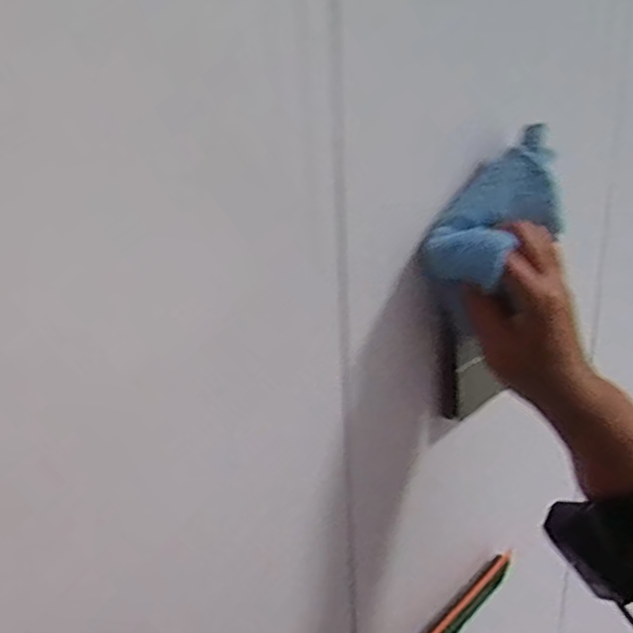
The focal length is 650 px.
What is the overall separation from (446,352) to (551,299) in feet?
0.315

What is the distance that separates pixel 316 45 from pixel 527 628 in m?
0.729

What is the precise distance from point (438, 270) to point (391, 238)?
0.619 feet

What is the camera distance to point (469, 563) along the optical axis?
1.980 feet

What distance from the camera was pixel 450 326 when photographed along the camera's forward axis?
46.9 cm

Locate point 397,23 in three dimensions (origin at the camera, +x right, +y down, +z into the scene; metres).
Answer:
(0.054, -0.195, 0.432)

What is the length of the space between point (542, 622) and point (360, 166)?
1.919ft

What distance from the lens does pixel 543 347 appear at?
42.0cm

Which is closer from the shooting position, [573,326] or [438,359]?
[573,326]

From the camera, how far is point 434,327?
18.72 inches

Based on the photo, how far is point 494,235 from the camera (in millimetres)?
412

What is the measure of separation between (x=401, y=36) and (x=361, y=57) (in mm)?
58

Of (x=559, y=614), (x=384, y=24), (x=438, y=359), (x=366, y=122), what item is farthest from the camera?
(x=559, y=614)

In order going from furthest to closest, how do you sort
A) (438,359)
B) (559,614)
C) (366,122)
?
(559,614), (366,122), (438,359)

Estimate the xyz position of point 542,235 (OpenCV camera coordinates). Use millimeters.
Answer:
(151, -54, 432)

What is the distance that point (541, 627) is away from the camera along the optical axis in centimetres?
77.9

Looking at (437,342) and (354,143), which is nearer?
(437,342)

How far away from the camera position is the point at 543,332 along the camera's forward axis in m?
0.418

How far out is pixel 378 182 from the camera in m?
0.581

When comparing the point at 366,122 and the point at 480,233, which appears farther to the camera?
the point at 366,122

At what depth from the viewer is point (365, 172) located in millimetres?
583

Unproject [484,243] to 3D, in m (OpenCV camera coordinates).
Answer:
(0.106, -0.046, 0.410)

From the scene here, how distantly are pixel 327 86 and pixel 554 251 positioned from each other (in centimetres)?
19.2
